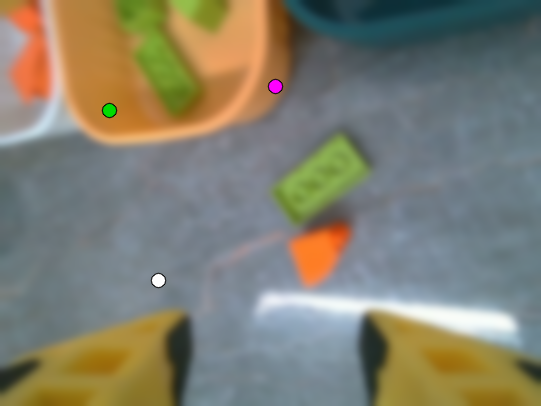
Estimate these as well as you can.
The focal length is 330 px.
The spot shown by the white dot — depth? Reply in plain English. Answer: 31.2 centimetres or so.
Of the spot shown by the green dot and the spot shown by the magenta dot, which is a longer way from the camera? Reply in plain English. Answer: The spot shown by the green dot.
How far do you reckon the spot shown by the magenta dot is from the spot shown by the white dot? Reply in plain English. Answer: Close to 21.0 centimetres.
